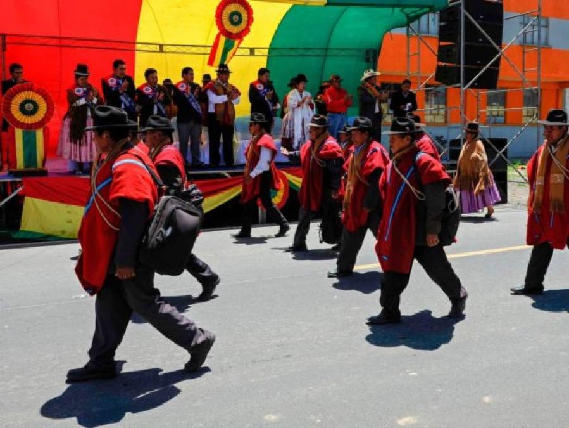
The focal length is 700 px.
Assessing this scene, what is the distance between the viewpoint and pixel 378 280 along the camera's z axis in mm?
7230

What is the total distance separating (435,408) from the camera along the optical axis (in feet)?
12.9

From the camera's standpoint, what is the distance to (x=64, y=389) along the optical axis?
436 centimetres

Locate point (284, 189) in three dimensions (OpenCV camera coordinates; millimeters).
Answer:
(0, -424, 12023)

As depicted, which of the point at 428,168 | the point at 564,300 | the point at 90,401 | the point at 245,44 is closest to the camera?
the point at 90,401

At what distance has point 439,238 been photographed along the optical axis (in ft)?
18.0

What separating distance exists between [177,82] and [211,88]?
81.4 inches

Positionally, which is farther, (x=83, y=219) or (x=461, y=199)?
(x=461, y=199)

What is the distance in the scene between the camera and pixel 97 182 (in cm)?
426

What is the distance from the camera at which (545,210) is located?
6.42 m

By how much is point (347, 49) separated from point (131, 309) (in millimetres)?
12059

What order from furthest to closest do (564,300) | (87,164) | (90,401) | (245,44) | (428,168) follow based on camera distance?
1. (245,44)
2. (87,164)
3. (564,300)
4. (428,168)
5. (90,401)

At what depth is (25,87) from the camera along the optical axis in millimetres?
10266

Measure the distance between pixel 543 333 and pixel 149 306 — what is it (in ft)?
9.77

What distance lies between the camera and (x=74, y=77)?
1247 centimetres

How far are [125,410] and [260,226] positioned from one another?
7516mm

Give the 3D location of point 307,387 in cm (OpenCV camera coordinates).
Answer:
(14, 106, 429)

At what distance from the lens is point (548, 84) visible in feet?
96.6

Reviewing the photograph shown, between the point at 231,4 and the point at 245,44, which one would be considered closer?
the point at 231,4

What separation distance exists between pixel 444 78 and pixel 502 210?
3.35 meters

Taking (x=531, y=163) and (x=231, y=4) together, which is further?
(x=231, y=4)

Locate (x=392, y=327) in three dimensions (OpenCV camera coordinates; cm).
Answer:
(85, 89, 552)

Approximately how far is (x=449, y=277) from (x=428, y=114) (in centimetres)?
2203
